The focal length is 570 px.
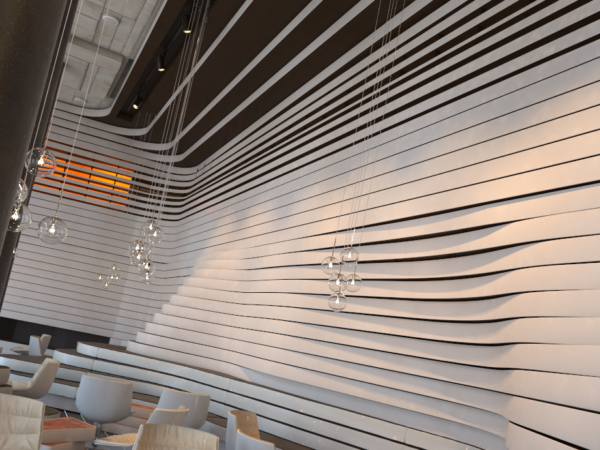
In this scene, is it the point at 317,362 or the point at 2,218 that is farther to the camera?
the point at 317,362

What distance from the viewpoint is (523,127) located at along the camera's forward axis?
14.6ft

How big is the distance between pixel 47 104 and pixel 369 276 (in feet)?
12.5

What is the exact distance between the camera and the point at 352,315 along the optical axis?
6358mm

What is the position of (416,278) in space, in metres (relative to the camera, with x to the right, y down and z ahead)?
(1.11, 0.51, 5.47)

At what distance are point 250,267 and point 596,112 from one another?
5.71 metres

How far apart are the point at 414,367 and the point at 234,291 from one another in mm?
3898

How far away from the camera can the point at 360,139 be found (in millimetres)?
6781

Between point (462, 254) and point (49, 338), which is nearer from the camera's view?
point (462, 254)

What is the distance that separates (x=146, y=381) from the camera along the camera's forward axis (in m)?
8.52

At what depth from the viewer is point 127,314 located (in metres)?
13.7

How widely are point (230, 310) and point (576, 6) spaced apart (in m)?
6.10

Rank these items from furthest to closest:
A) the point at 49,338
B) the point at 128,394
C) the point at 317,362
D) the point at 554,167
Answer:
1. the point at 49,338
2. the point at 317,362
3. the point at 128,394
4. the point at 554,167

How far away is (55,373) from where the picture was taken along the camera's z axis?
6.83 metres

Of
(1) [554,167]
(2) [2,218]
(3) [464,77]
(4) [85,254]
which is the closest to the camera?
(2) [2,218]

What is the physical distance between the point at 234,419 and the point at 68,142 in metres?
10.8

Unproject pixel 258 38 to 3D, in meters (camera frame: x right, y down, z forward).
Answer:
(-0.61, -2.70, 8.65)

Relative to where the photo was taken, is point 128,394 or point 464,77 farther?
point 128,394

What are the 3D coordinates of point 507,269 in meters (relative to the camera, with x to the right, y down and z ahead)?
(1.55, 0.33, 4.30)

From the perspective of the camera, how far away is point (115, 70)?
445 inches

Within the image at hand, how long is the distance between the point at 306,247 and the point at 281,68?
3208 millimetres

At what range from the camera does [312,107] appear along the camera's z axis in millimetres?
8520

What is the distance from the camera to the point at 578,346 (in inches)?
128
